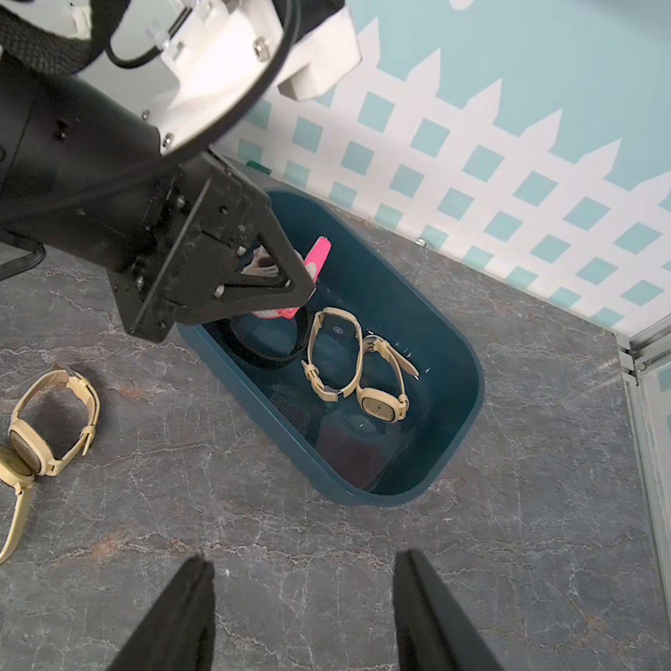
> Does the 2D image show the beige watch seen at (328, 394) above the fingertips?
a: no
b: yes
b
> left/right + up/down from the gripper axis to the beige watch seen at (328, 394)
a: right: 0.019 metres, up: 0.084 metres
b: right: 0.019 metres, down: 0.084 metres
b
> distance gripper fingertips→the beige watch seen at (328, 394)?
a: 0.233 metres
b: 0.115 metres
a
